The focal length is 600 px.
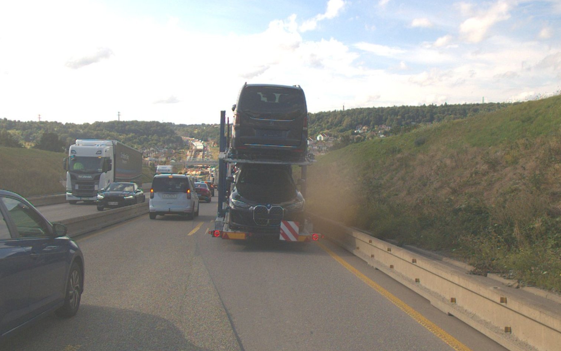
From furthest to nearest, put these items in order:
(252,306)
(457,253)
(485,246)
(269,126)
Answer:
(269,126)
(457,253)
(485,246)
(252,306)

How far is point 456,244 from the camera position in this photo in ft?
46.2

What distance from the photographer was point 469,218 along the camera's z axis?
616 inches

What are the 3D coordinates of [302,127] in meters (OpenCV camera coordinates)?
(0.51, -1.07, 14.27)

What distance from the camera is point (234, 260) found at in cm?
1206

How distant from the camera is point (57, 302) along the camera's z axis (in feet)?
19.7

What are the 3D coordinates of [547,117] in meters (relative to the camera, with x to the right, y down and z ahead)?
(12.63, -2.60, 28.97)

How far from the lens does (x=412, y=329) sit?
22.0 feet

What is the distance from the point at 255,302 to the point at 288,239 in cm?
553

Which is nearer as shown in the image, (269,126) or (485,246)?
(485,246)

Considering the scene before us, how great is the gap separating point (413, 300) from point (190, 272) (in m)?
4.04

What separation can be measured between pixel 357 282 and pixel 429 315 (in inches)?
101

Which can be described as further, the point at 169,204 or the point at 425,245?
the point at 169,204

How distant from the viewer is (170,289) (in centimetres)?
872

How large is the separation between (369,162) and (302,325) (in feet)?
144

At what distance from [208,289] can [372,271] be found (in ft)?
11.4

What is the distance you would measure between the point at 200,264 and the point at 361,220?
1103cm

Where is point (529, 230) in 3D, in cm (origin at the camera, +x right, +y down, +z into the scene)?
(459, 97, 1119)

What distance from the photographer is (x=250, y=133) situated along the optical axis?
14163mm

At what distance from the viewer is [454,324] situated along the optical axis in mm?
6848

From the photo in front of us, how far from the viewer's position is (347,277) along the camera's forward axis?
10224mm

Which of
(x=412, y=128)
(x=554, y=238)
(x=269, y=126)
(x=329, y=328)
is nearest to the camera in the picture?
(x=329, y=328)

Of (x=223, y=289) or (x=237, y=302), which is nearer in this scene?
(x=237, y=302)
